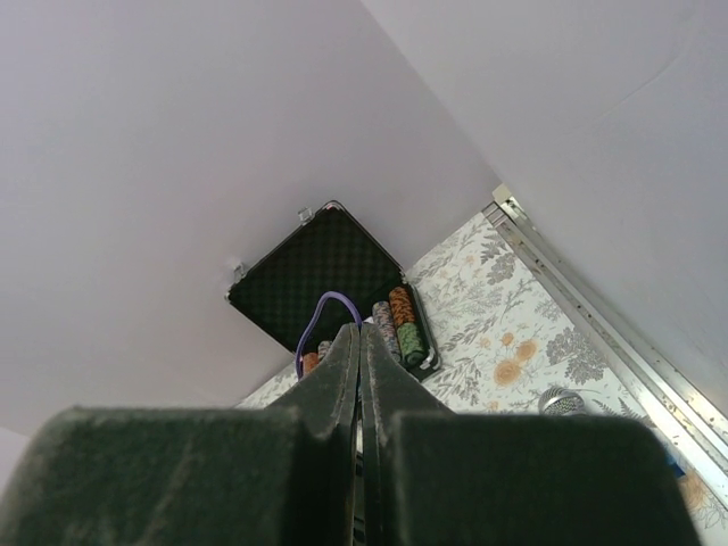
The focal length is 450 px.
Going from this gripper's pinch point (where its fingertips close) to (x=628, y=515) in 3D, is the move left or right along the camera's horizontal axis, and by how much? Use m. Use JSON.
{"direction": "right", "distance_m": 0.019}

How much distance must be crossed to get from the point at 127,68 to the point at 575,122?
655mm

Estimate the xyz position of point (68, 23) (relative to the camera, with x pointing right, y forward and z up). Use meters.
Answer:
(-0.419, 0.627, 0.361)

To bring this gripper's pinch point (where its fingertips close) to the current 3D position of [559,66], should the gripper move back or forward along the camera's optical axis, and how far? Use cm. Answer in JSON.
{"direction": "forward", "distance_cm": 12.0}

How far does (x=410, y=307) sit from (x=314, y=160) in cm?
31.0

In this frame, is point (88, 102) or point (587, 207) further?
point (88, 102)

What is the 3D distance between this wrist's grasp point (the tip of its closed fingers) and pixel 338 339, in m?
0.022

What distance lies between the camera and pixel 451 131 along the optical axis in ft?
2.627

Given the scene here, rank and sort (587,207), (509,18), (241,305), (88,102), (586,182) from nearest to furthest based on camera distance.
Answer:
(509,18) → (586,182) → (587,207) → (88,102) → (241,305)

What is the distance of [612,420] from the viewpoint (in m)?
0.034

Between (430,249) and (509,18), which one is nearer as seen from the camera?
(509,18)

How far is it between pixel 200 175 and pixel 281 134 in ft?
0.519

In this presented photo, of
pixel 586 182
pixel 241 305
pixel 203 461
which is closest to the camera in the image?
pixel 203 461

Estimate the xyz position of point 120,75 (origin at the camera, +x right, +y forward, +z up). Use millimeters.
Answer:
(-371, 671, 307)

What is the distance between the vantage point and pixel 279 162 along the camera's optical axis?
30.72 inches

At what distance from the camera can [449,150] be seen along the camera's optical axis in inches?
32.37

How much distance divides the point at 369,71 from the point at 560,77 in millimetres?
504

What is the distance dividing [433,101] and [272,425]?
0.804 m

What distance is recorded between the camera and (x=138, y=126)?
71.4cm

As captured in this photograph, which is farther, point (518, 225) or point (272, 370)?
point (272, 370)

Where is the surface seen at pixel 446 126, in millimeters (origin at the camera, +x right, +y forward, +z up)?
(146, 794, 269)

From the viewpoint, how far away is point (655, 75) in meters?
0.195

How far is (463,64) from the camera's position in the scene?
466mm

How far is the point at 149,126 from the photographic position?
71.6 centimetres

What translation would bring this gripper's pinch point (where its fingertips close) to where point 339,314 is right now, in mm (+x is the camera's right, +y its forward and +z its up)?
(-49, 758, -55)

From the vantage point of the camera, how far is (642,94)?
0.213 meters

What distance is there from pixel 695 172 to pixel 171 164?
0.741 metres
